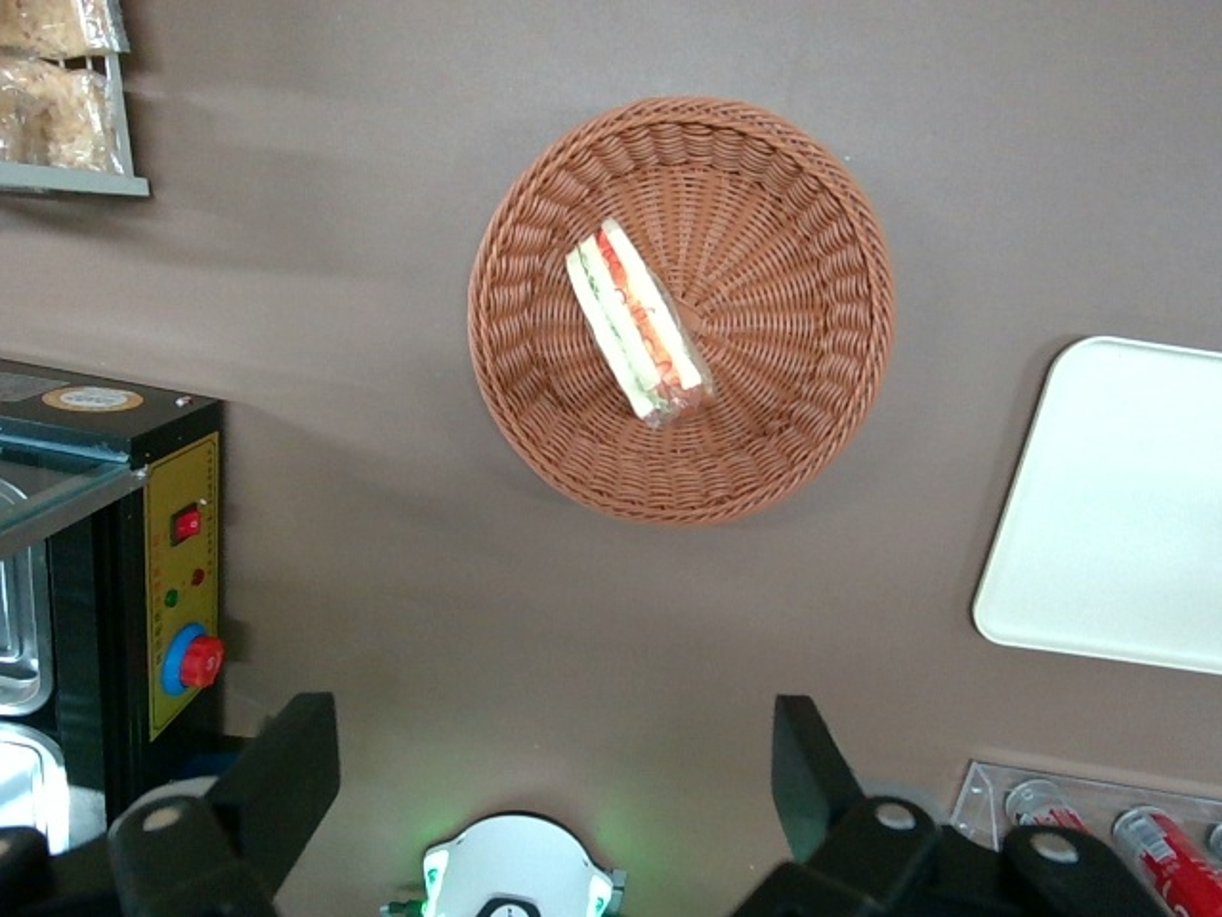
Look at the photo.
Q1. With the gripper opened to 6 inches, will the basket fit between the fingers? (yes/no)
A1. No

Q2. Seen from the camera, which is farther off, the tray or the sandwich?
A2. The tray

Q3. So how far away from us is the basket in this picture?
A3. Approx. 21.8 inches

